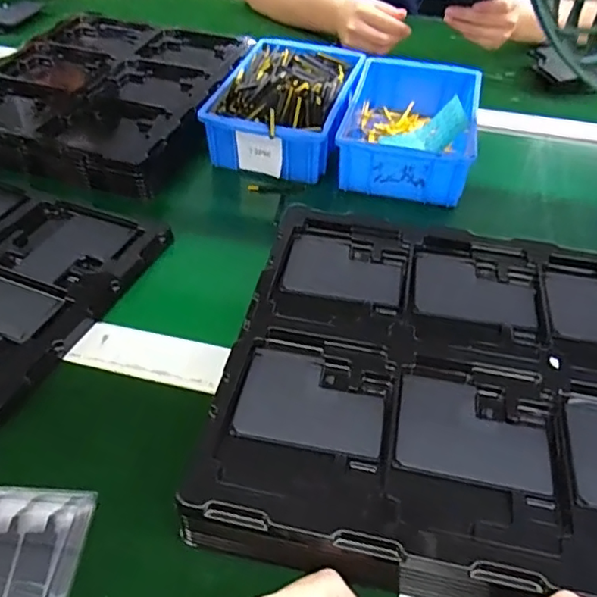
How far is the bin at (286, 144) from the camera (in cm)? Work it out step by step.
Edges: (198, 111), (334, 137)
Physical size: about 15.9 cm
Size in the image = sqrt((334 - 198)^2 + (137 - 111)^2) = 138 px
Focal length: about 570 px
Distance = focal length * physical size / size in the image = 570 * 15.9 / 138 = 65.7 cm
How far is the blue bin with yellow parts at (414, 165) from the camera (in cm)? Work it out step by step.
Edges: (408, 60), (408, 200)
Physical size: about 15.7 cm
Size in the image = 200 - 60 = 140 px
Distance = focal length * physical size / size in the image = 570 * 15.7 / 140 = 63.9 cm
